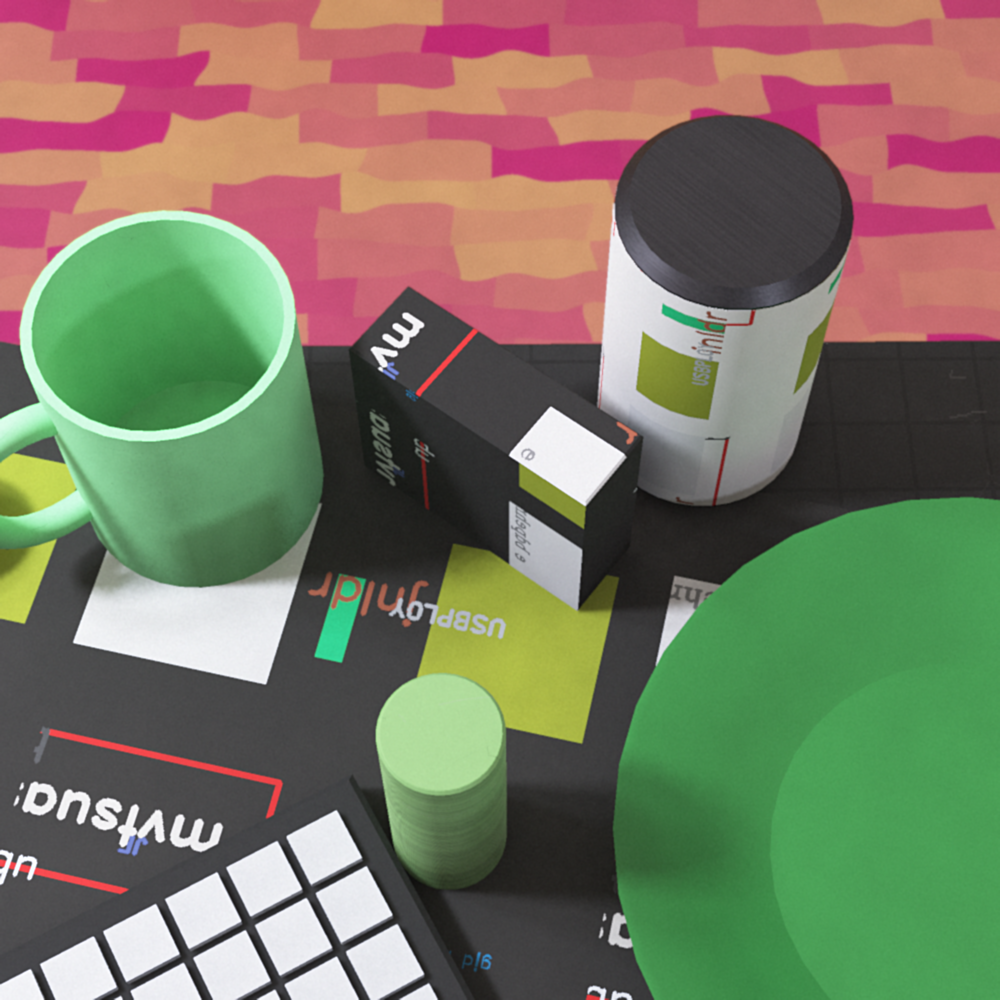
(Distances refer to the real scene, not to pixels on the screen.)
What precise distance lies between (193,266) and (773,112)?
104.4 cm

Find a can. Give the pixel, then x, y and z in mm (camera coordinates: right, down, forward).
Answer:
[720, 301], at (59, -53, 510)

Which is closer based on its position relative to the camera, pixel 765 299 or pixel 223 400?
pixel 765 299

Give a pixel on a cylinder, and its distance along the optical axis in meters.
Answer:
(444,778), 0.484 meters

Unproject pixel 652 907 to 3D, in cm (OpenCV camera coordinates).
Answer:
(4.3, 11.4, 53.3)

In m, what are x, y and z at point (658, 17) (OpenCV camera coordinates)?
(0.132, -0.402, 1.589)

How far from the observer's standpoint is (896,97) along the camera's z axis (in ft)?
5.079

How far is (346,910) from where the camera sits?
537mm

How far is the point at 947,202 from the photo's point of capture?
1.498 metres

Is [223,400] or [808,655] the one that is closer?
[808,655]

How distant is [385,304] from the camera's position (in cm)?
145.6

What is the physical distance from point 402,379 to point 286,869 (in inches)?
5.68

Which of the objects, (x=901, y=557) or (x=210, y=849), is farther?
(x=901, y=557)

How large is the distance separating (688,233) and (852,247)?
994mm

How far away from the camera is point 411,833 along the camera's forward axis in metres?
0.518

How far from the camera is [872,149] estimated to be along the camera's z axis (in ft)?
4.997

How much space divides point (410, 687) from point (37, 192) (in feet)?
3.629

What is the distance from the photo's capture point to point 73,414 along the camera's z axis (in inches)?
20.65

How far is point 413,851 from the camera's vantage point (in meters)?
0.533
